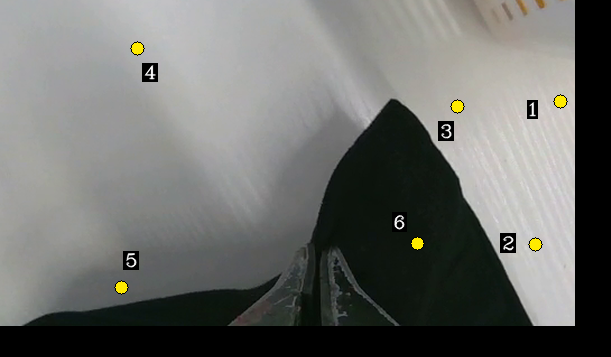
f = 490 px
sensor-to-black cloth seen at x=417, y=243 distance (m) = 0.19
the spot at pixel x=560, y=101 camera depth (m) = 0.20
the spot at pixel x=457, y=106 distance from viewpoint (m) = 0.19
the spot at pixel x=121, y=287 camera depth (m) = 0.18
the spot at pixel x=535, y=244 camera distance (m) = 0.20
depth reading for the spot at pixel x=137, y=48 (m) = 0.18
